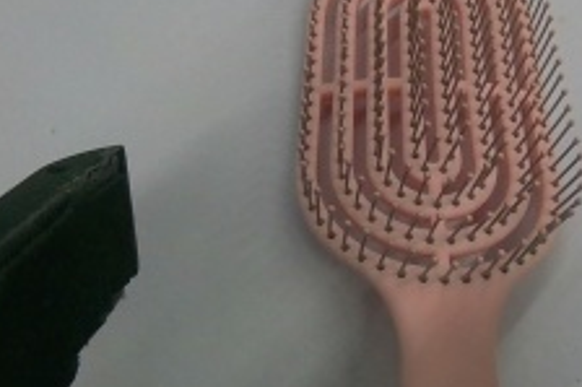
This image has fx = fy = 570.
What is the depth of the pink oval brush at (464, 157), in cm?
16.7
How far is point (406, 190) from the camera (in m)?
0.144
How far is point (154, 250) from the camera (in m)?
0.150
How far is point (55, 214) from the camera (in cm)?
7.0
